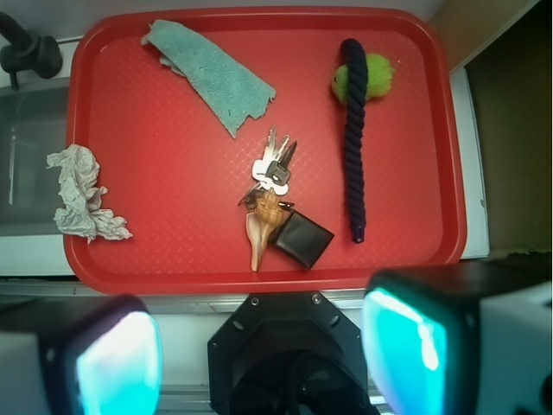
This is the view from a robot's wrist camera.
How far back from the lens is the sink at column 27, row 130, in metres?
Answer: 0.304 m.
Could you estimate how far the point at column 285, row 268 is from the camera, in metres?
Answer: 0.289 m.
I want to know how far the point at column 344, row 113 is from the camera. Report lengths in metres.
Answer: 0.303 m.
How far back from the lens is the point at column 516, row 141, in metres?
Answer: 0.267 m.
